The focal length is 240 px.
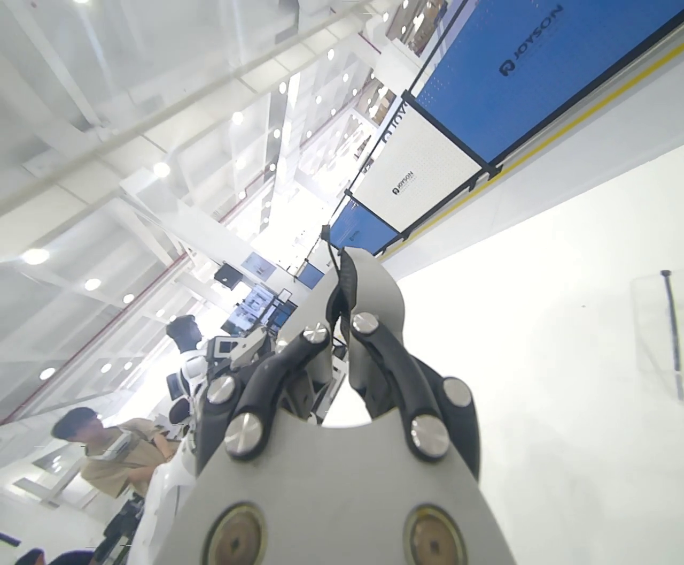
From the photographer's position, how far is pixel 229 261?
11.429 ft

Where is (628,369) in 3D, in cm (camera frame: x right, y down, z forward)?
(24.5, 9.6, 21.7)

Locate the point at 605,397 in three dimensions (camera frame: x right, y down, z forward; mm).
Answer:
(227, 122, 219)

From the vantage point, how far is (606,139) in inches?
52.34

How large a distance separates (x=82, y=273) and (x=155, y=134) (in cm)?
219.8

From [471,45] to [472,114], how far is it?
1.360 feet

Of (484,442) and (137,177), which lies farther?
(137,177)

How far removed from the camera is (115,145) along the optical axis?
2703 millimetres

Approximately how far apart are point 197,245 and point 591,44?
4235 mm

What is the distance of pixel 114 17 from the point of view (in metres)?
2.193

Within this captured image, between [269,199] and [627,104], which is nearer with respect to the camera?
[627,104]

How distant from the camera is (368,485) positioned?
0.050 metres

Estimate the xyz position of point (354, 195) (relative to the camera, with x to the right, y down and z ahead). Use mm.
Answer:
(-62, -835, 2867)

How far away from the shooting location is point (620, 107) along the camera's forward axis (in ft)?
4.541

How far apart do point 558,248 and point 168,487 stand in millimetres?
611

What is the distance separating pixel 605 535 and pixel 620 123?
1.966 metres

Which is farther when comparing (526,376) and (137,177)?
(137,177)

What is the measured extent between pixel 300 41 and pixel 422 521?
5.844 m

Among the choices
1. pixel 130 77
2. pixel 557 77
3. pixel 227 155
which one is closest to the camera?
pixel 557 77

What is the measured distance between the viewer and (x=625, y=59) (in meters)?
1.331

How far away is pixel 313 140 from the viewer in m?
5.745

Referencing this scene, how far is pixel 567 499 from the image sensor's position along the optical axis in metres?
0.199

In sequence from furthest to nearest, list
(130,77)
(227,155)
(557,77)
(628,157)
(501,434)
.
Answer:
(227,155), (130,77), (557,77), (628,157), (501,434)
